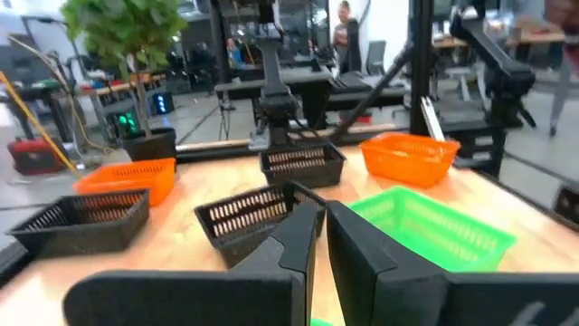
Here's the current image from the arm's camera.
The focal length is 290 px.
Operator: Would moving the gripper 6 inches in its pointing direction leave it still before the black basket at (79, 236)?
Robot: Yes.
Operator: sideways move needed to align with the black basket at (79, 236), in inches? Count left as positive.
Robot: 11.7
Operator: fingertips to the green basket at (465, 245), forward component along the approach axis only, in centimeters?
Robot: 17.7
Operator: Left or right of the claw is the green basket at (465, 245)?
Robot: right
